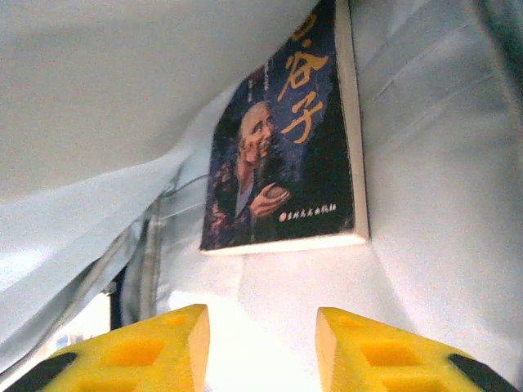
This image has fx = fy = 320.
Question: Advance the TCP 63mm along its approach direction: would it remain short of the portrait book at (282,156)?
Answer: Yes

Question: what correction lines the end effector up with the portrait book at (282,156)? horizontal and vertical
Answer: 12mm right, 6mm up

